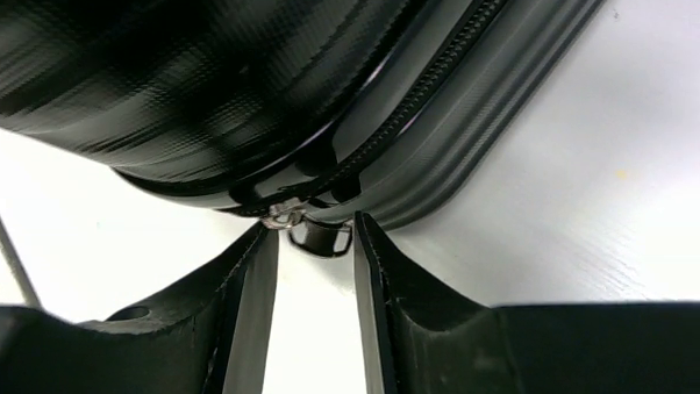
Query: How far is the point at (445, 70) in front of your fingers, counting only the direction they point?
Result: Estimated 2.3 cm.
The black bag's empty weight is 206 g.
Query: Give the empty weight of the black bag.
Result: 206 g
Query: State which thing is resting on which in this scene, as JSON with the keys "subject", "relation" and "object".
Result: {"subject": "black case or bag", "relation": "on", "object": "white surface"}
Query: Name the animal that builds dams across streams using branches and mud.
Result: The beaver
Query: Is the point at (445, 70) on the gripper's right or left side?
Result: I'm going with right.
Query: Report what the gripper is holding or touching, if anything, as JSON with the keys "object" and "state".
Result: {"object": "small metal pull on a black case or bag", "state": "between the fingertips, touching or nearly touching"}
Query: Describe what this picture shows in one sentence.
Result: A two-fingered black gripper reaches toward a metal pull at the end of a zip on a shiny black case or bag, which lies on a white surface.
